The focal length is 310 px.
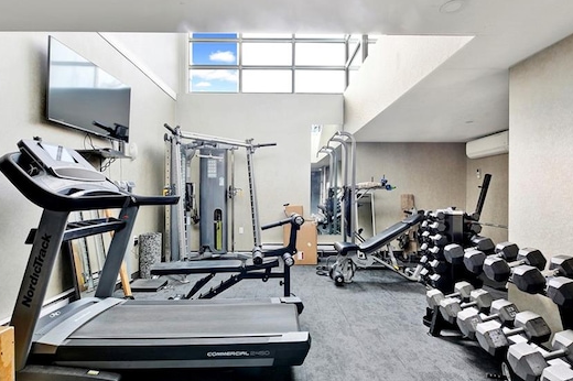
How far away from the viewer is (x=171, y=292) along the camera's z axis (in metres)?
3.73

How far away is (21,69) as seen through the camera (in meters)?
2.52

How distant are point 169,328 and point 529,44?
3100 millimetres

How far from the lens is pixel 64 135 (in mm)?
3001

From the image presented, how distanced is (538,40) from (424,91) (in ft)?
3.86

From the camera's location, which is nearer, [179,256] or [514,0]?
[514,0]

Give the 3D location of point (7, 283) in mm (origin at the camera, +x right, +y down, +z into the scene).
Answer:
(-2115, 707, 2349)

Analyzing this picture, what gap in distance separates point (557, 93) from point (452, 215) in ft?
3.84

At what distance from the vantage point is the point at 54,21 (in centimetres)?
195

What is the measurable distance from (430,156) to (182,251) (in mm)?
4823

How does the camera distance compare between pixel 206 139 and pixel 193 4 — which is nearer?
pixel 193 4

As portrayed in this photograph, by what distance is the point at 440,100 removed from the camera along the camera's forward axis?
350 cm

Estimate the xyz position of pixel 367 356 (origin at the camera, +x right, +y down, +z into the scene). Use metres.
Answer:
(0.58, 1.18, 2.19)

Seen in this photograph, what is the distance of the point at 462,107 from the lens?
3.76m

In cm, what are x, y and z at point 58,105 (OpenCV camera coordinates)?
(-201, -75, 277)

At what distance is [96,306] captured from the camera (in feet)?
7.53

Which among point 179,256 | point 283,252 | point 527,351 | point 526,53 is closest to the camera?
point 527,351

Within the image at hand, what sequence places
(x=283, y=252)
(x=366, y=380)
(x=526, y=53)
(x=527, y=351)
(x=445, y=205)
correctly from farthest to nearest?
(x=445, y=205) → (x=283, y=252) → (x=526, y=53) → (x=366, y=380) → (x=527, y=351)

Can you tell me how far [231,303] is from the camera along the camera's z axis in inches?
97.6

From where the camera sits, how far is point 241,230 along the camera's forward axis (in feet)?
18.9

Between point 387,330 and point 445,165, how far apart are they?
4407 mm

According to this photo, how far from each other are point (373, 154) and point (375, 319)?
3.76m

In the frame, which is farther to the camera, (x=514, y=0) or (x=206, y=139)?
(x=206, y=139)
